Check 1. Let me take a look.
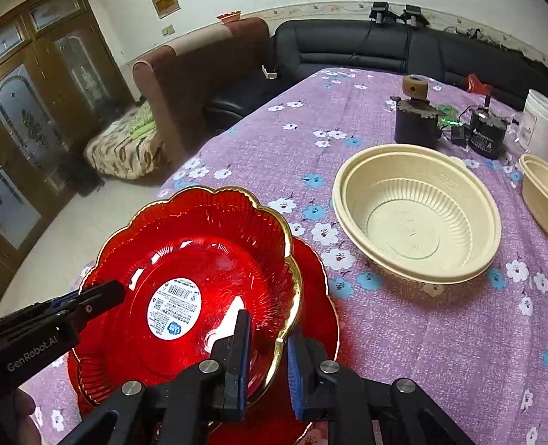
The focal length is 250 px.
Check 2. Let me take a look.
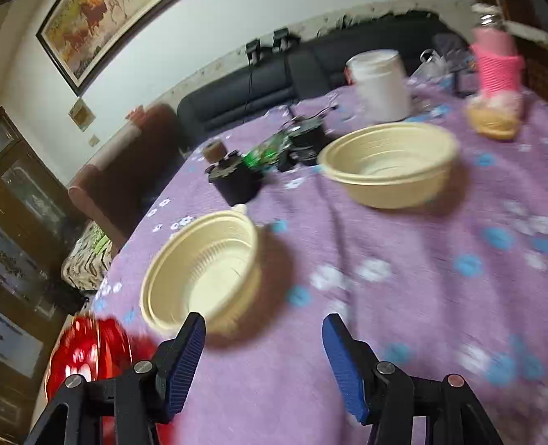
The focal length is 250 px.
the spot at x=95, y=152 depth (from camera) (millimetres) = 2084
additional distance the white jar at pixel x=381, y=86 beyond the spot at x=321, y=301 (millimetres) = 112
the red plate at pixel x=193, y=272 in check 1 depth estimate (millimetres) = 161
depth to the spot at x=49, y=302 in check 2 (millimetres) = 1947
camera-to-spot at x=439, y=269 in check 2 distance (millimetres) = 169
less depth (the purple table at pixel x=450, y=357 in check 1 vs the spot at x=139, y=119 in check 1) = purple table at pixel x=450, y=357 in check 1
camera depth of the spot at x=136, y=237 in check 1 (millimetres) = 175
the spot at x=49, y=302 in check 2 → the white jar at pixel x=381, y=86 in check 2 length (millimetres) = 3385
